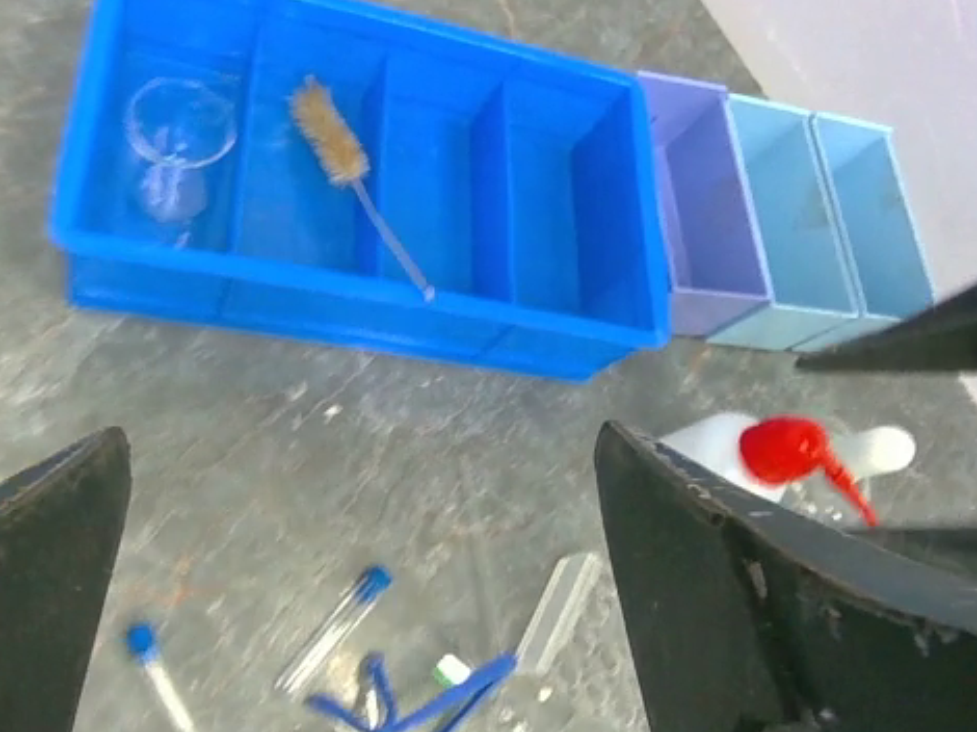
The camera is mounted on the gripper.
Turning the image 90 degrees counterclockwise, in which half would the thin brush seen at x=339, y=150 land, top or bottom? Bottom.
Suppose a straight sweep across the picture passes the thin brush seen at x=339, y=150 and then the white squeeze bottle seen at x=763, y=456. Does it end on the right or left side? Right.
